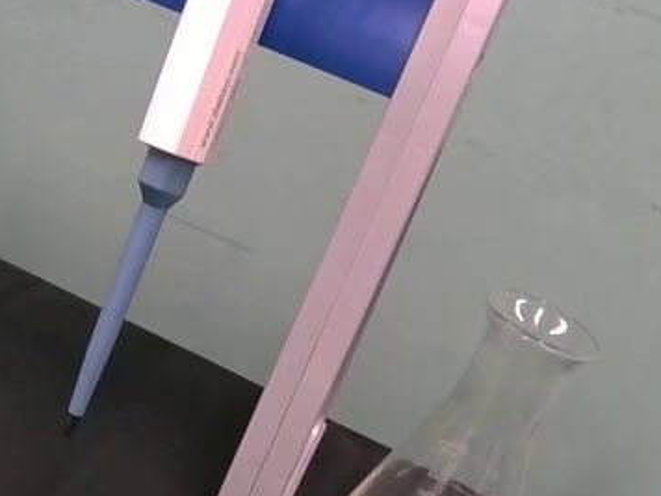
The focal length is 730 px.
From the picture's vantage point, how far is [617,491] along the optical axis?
0.666m

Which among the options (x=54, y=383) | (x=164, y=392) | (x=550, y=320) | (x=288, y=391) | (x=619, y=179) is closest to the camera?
(x=288, y=391)

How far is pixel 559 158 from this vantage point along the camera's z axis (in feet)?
2.020

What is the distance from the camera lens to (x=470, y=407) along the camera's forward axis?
10.38 inches

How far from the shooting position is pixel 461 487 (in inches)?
10.19

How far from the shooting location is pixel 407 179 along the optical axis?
246 millimetres

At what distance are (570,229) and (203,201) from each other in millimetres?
336

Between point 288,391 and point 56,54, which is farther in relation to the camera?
point 56,54

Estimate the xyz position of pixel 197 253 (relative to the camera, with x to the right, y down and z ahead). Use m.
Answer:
(-0.134, 0.006, 0.729)

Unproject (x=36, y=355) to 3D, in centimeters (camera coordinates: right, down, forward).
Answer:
(-16.2, 5.9, 38.7)

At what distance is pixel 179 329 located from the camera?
2.492 ft

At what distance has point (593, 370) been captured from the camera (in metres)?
0.647

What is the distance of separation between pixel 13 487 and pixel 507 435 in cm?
20.5

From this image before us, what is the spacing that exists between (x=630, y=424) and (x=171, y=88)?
1.843ft

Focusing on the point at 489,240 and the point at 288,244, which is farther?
the point at 288,244

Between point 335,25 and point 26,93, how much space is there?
0.583 metres

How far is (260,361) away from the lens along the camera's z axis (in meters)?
0.735

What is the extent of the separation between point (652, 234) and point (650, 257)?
0.061 ft

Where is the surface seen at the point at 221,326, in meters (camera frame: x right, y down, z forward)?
(-0.112, 0.080, 0.741)

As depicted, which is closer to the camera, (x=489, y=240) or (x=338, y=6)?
(x=338, y=6)

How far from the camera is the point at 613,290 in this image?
628 mm

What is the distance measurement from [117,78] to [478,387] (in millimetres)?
558

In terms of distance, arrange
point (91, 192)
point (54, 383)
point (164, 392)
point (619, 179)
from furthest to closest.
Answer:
point (91, 192) > point (619, 179) > point (164, 392) > point (54, 383)
